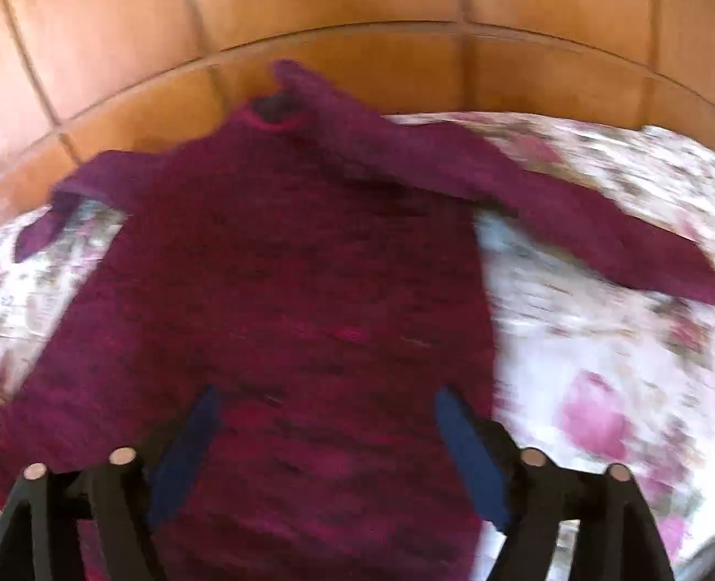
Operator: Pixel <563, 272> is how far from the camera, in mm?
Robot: 207 mm.
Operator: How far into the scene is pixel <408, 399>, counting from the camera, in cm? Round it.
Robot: 16 cm.
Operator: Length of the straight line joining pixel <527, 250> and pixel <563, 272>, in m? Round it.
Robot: 0.03 m.
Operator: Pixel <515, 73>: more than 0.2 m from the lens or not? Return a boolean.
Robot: True
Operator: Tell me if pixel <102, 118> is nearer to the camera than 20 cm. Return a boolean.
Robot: False
